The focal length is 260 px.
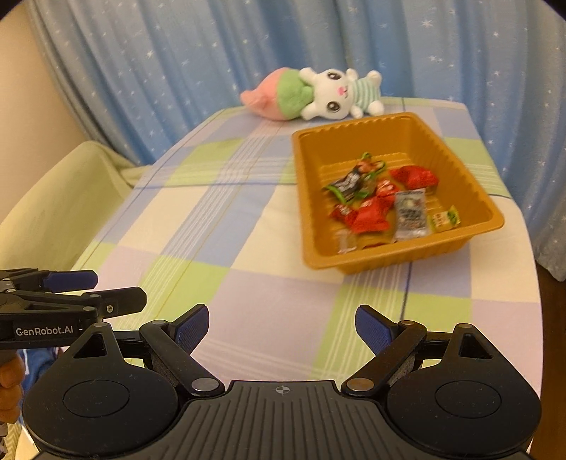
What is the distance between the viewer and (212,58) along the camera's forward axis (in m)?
0.724

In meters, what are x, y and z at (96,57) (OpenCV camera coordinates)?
(-0.884, -0.893, 0.777)

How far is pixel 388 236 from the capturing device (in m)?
0.308

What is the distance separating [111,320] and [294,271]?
29.1cm

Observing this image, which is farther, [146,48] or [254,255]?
[146,48]

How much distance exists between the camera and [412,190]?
1.029 ft

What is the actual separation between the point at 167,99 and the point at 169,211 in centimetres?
73.8

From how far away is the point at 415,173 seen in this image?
12.30 inches

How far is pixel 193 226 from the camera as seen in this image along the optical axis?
0.426m

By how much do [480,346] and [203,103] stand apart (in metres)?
1.096

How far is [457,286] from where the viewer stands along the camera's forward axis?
0.238m

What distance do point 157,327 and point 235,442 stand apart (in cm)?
5.8

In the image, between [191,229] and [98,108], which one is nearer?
[191,229]

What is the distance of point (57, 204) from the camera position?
3.127 ft

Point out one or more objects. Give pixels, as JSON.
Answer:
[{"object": "orange plastic tray", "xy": [371, 264]}]

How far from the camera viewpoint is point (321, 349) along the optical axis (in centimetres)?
24.3

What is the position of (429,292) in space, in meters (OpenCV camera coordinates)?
(0.155, 0.050, 0.246)

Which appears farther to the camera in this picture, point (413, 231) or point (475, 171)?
point (475, 171)
